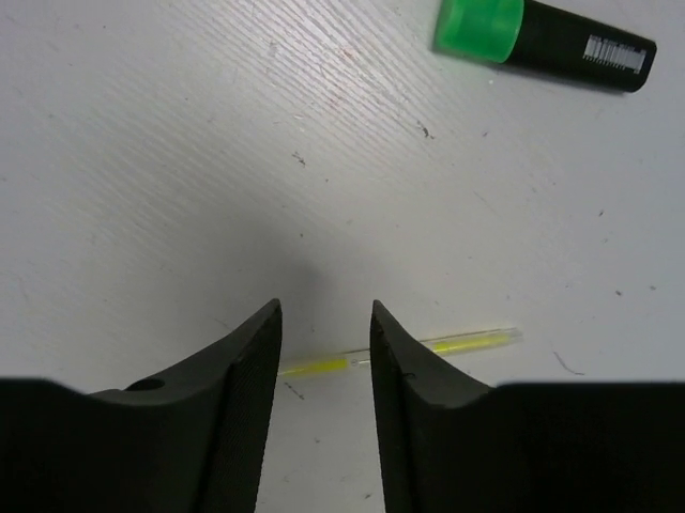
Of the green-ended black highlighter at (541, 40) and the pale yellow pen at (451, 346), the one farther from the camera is the pale yellow pen.
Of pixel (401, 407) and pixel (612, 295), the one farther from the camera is pixel (612, 295).
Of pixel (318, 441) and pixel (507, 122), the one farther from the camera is pixel (318, 441).
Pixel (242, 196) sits 199 mm from the camera.
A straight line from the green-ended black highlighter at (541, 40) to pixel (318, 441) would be 236 mm long.
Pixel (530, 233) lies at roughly 224 mm from the camera.
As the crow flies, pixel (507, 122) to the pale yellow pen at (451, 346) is 122 mm.
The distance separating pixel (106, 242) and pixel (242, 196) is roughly 68 mm.
